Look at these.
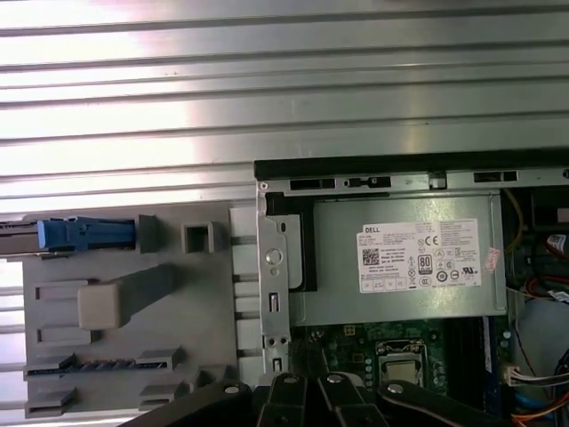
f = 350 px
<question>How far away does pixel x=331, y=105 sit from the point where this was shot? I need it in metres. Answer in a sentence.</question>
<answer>Its depth is about 0.381 m.</answer>
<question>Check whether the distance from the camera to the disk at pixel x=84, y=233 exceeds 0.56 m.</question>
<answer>No</answer>
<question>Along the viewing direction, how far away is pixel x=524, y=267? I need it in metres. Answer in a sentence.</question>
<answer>Its depth is about 0.356 m.</answer>
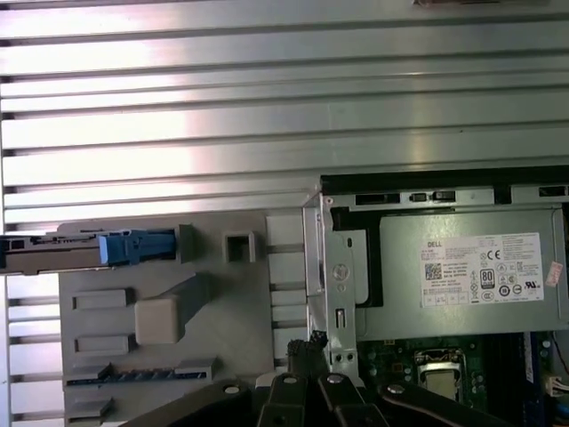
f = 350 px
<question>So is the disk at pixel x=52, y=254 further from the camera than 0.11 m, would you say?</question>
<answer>Yes</answer>
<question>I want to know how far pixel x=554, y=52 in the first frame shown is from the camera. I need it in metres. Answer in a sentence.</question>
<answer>The camera is 0.386 m from pixel x=554, y=52 in the first frame shown.</answer>
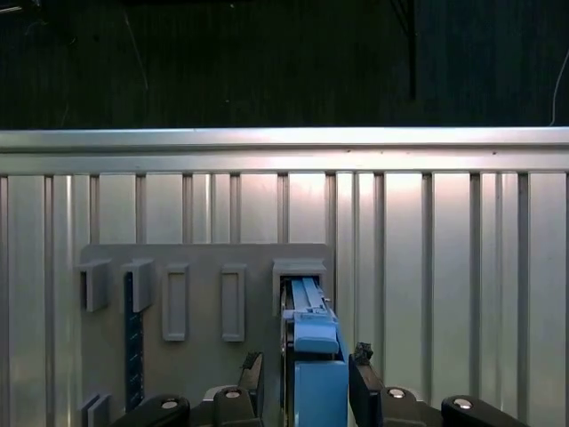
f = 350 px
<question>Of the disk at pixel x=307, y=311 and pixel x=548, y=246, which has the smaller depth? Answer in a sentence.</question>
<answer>The disk at pixel x=307, y=311 is closer to the camera.</answer>
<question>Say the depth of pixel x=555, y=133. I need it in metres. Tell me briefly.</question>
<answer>Around 0.285 m.</answer>
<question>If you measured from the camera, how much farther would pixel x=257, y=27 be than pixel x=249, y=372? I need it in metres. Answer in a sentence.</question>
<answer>Depth difference is 0.970 m.</answer>
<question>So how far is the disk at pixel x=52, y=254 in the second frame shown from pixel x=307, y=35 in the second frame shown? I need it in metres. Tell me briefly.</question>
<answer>Around 0.322 m, point to point.</answer>
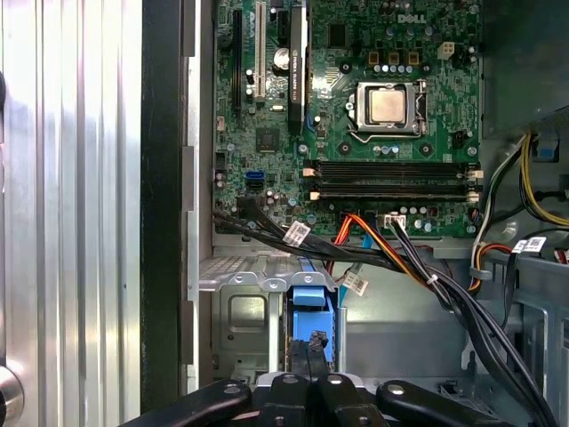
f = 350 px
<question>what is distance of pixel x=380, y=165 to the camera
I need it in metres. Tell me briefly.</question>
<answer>About 0.318 m.</answer>
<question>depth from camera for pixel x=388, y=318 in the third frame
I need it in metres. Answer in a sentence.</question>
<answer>Pixel x=388, y=318 in the third frame sits about 0.290 m away.</answer>
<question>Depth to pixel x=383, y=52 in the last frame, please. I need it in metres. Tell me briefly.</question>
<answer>Maybe 0.325 m.</answer>
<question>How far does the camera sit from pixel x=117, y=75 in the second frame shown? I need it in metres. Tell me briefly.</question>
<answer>0.375 m, roughly.</answer>
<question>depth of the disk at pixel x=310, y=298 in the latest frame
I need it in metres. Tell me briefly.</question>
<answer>Depth: 0.182 m.</answer>
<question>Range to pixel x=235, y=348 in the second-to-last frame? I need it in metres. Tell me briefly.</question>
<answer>Depth: 0.283 m.</answer>
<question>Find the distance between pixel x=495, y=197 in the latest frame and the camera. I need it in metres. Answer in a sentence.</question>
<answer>I'd estimate 0.334 m.</answer>
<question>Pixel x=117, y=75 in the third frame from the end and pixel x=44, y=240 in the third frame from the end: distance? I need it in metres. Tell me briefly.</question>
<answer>~0.232 m</answer>
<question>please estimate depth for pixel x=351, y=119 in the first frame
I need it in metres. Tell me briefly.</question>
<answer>Roughly 0.381 m.</answer>
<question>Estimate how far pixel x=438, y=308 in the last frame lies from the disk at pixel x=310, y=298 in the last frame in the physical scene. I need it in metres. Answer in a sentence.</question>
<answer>My estimate is 0.220 m.</answer>
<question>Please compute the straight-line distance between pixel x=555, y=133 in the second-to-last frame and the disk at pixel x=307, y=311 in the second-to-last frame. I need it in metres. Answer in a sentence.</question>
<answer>It comes to 0.265 m.</answer>
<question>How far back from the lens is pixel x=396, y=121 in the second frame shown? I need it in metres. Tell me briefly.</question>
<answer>Around 0.379 m.</answer>
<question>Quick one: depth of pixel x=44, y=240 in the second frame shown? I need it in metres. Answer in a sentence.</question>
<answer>I'd estimate 0.218 m.</answer>
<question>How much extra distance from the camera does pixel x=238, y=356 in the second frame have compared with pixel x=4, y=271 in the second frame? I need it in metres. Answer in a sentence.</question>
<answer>It's 0.148 m deeper.</answer>
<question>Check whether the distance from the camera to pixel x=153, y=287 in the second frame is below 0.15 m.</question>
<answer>No</answer>
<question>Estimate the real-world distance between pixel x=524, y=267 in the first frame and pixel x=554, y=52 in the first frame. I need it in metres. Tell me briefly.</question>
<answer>~0.242 m</answer>
